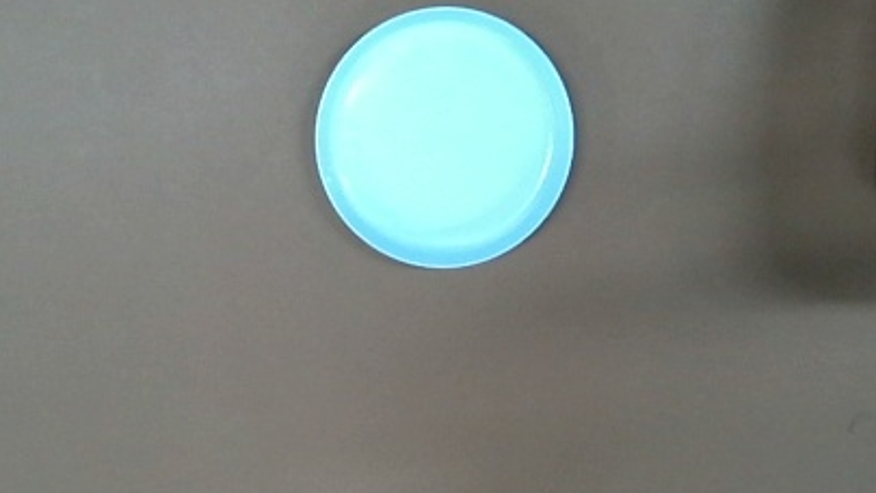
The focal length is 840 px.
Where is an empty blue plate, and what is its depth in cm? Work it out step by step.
Pixel: (448, 135)
Edge pixels: (314, 138), (574, 138)
Apparent size = 574 − 314 = 260 px
Physical size ≈ 18.7 cm
Depth = focal length × physical size / apparent size = 840 × 18.7 / 260 = 60.4 cm
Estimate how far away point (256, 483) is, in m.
0.679
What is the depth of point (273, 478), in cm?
67.8
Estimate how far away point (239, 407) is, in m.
0.665
